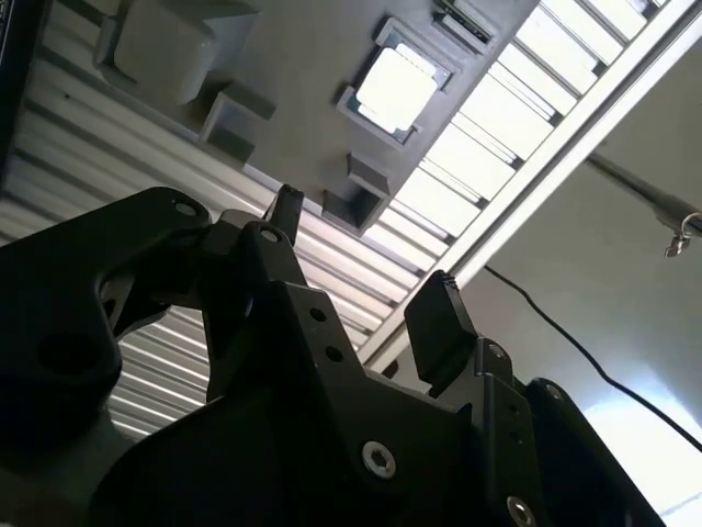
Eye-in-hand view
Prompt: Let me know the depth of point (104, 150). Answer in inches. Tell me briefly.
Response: 12.5 in or so.

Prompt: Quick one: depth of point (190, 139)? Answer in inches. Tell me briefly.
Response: I'd estimate 12.4 in.

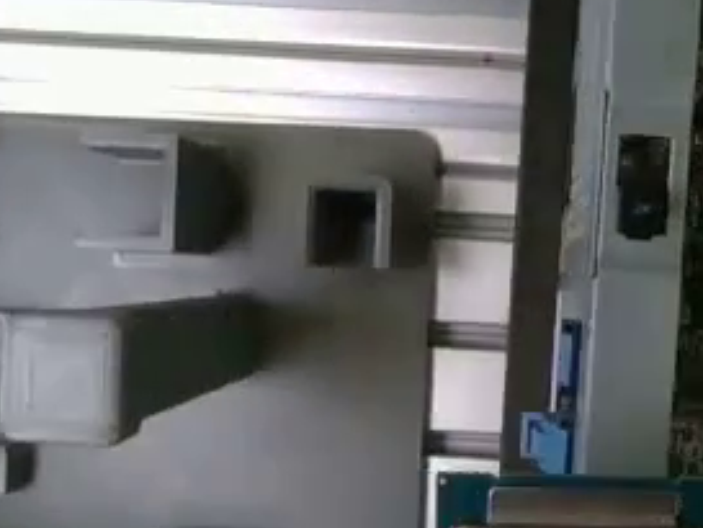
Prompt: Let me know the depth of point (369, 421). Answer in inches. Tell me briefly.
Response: 14.4 in or so.

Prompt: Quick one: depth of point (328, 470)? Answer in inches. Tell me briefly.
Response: I'd estimate 14.5 in.

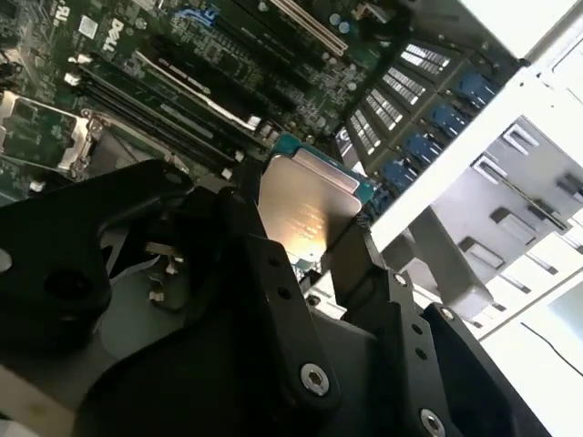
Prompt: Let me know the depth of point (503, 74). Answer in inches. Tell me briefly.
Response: 7.1 in or so.

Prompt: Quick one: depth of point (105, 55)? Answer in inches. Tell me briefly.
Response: I'd estimate 11.4 in.

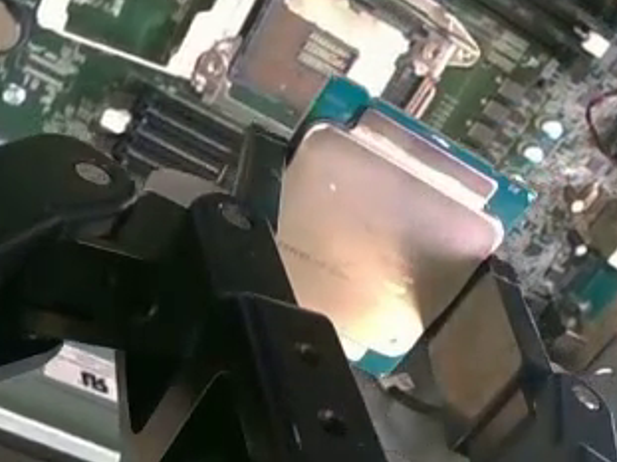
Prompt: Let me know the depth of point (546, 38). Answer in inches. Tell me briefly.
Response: 11.6 in or so.

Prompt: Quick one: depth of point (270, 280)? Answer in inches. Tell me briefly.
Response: I'd estimate 3.9 in.

